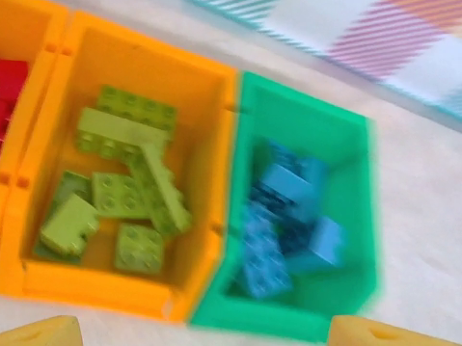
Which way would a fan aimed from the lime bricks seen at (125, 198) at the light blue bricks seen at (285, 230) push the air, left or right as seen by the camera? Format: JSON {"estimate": "right"}
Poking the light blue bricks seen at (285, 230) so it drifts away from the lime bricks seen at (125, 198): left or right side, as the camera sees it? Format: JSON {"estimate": "left"}
